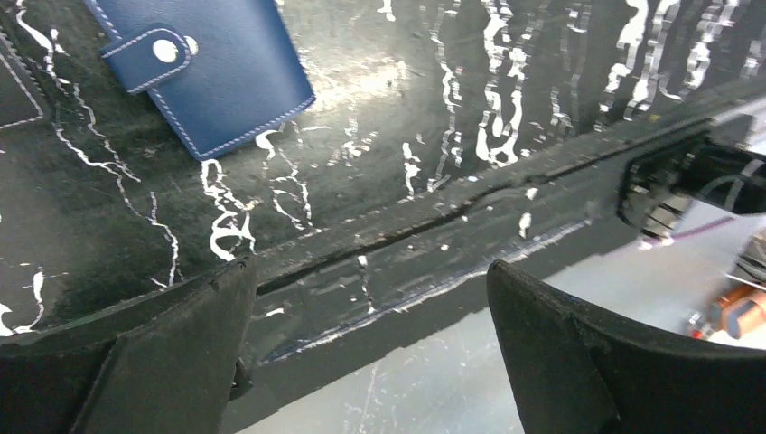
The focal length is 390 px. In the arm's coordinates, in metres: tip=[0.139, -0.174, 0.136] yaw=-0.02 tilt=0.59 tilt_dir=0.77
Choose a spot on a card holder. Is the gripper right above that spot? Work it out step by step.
Card holder: pixel (203, 53)
Spot straight below the gripper: (289, 168)
Error right in the picture ≈ -0.040 m
Error up in the picture ≈ 0.071 m
Picture right, in the arm's axes = (cos(yaw), sin(yaw)) = (cos(-0.02), sin(-0.02)) = (1.000, -0.020)
Picture up, in the arm's axes = (-sin(yaw), cos(yaw)) = (0.020, 1.000)
Move = error right × picture right + error up × picture up = -0.040 × (1.000, -0.020) + 0.071 × (0.020, 1.000) = (-0.039, 0.072) m
Target = tip + move = (0.139, -0.174) + (-0.039, 0.072) = (0.100, -0.102) m
Distance to move = √((-0.039)² + 0.072²) = 0.082 m
Lined up (within 0.02 m)? 0.082 ≥ 0.02, so no
